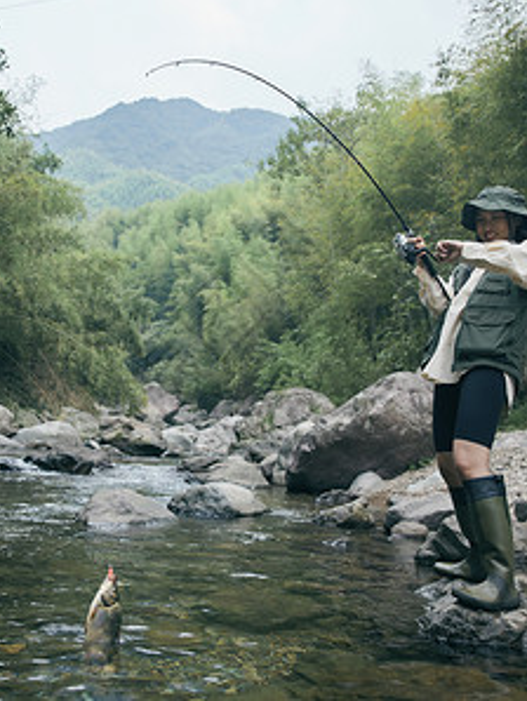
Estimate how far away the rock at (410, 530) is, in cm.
636.1
